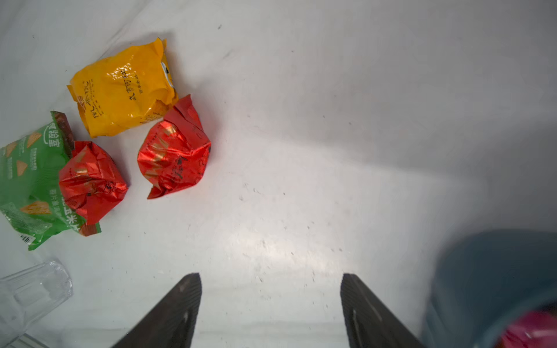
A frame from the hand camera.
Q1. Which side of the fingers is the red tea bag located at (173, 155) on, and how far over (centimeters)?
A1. 8.2 cm left.

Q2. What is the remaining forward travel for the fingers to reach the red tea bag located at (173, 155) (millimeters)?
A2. Looks like 85 mm.

